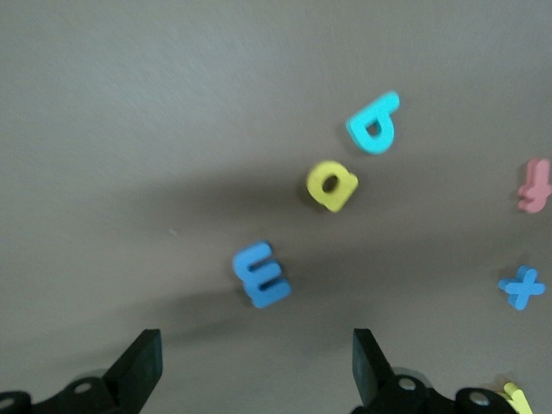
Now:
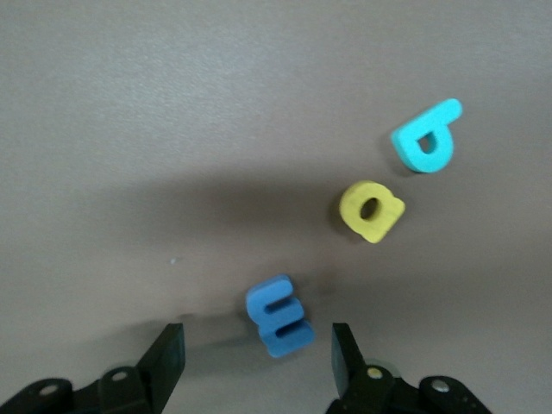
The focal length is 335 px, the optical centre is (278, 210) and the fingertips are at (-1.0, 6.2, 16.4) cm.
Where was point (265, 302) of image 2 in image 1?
[248, 263]
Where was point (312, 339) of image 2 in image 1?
[289, 291]
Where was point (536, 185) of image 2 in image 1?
[464, 161]
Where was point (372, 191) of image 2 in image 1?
[331, 168]
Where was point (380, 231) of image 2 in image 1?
[339, 202]
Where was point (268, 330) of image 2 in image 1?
[252, 285]
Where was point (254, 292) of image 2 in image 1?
[239, 255]
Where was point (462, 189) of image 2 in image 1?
[405, 165]
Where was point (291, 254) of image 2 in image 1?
[268, 223]
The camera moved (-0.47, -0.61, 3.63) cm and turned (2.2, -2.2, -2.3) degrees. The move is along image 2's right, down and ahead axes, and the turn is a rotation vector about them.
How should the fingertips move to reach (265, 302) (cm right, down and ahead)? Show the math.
Match in image 1: (248, 263)
Lens distortion: small
Corrected for the turn = (248, 263) rotated by (-2.2, 2.2, 2.3) degrees = (258, 275)
Disparity in y = 275 - 302 = -27 px
Pixels from centre = 275 - 210 = 65 px
Depth = (focal length * move down - pixels from centre * move ahead) / disparity = (335 * (-0.61) - 65 * 3.63) / (-27) = (-204.35 - 235.95) / (-27) = -440.3 / (-27) = 16.3 cm
Right of the camera = (x - centre x) * depth / focal length = (265 - 278) * 16.3 / 335 = -0.6 cm
Down from the camera = (y - centre y) * depth / focal length = (302 - 210) * 16.3 / 335 = 4.5 cm
Offset = (right, down, depth) - fingertips = (-0.6, 4.5, 16.3) - (-1.0, 6.2, 16.4) = (0.4, -1.7, -0.1) cm
Would the fingertips close on that exact spot? maybe
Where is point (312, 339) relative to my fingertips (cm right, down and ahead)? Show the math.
Match in image 1: (289, 291)
Lens distortion: small
Corrected for the turn = (289, 291) rotated by (-2.2, 2.2, 2.3) degrees = (299, 306)
Disparity in y = 306 - 339 = -33 px
Pixels from centre = 306 - 210 = 96 px
Depth = (focal length * move down - pixels from centre * move ahead) / disparity = (335 * (-0.61) - 96 * 3.63) / (-33) = (-204.35 - 348.48) / (-33) = -552.83 / (-33) = 16.8 cm
Right of the camera = (x - centre x) * depth / focal length = (312 - 278) * 16.8 / 335 = 1.7 cm
Down from the camera = (y - centre y) * depth / focal length = (339 - 210) * 16.8 / 335 = 6.5 cm
Offset = (right, down, depth) - fingertips = (1.7, 6.5, 16.8) - (-1.0, 6.2, 16.4) = (2.7, 0.3, 0.4) cm
Would the fingertips close on that exact spot? maybe
